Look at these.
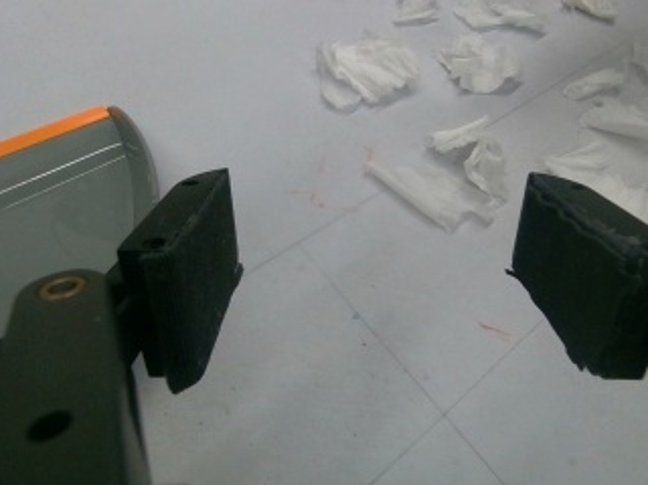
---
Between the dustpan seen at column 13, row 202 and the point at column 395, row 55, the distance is 8.3 inches.
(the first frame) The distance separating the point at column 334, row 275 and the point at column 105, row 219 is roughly 4.1 inches.
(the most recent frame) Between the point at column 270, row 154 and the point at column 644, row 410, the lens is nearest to the point at column 644, row 410.
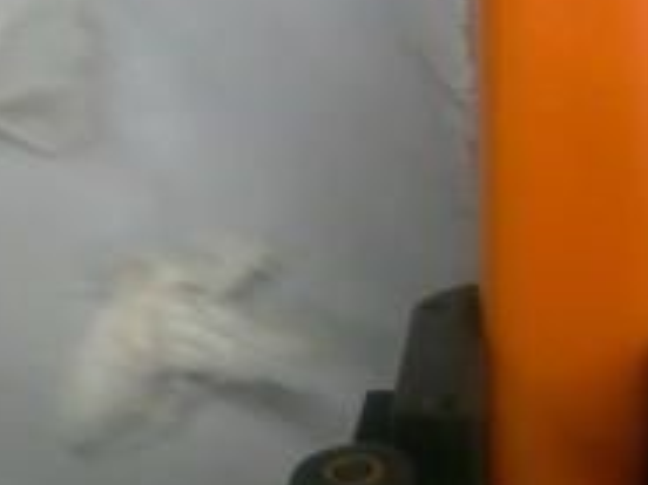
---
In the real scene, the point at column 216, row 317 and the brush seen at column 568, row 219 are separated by 3.6 inches, point to point.
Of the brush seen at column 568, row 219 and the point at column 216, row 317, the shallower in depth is the brush seen at column 568, row 219.
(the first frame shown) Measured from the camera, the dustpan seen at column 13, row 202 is 7.9 inches away.
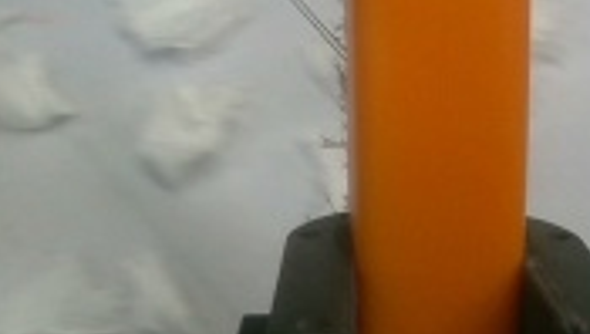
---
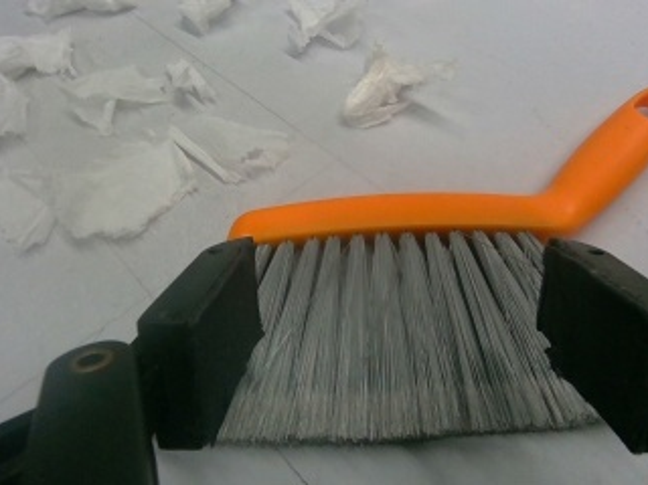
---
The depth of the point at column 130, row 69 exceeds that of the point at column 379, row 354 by 4.8 inches.
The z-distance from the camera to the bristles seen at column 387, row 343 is 4.5 inches.
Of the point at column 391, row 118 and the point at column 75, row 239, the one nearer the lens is the point at column 75, row 239.
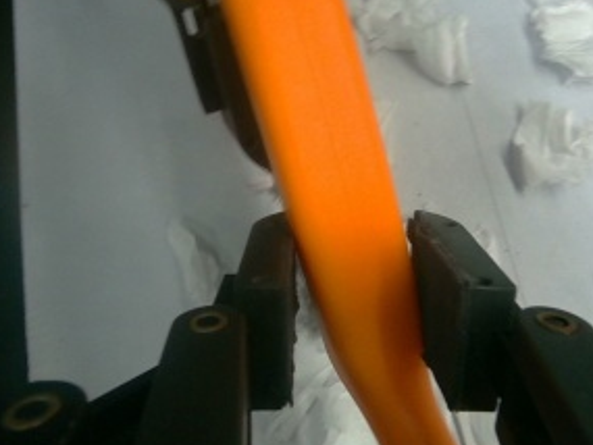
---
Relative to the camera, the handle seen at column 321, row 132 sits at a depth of 3.4 inches.
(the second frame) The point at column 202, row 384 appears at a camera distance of 6.3 inches.
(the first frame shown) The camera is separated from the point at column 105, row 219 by 7.8 inches.
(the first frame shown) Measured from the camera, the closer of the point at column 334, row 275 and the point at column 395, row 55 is the point at column 334, row 275.
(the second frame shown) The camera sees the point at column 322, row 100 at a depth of 7.0 inches.
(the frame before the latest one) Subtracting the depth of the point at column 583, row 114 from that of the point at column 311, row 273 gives -2.2 inches.
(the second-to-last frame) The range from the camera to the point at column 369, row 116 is 7.8 inches.
